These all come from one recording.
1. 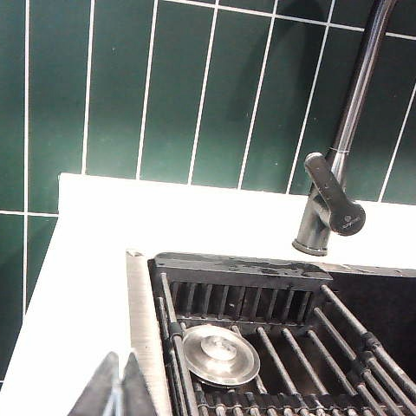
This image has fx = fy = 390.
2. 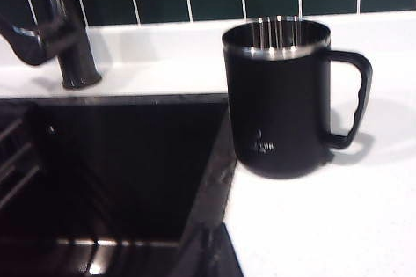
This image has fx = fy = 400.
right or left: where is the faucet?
left
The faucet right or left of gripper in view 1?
right
